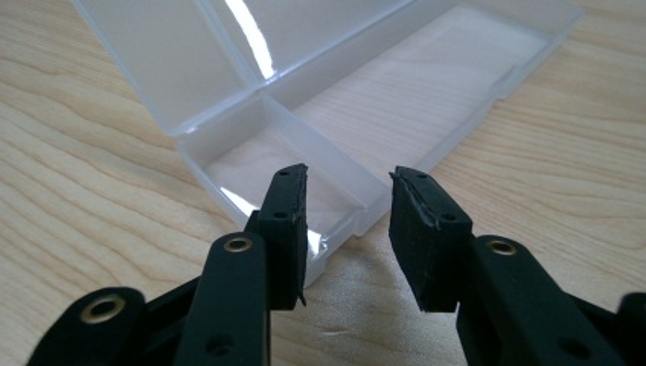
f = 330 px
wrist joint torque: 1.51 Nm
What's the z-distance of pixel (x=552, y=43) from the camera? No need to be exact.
about 8 inches

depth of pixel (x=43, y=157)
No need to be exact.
about 6 inches

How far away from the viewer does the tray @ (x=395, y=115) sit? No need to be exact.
about 6 inches

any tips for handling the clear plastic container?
Grip it gently by a side wall, since the thin plastic could flex and the open lid could swing.

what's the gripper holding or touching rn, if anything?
not holding anything

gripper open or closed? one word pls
Open

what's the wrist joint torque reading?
1.51 Nm

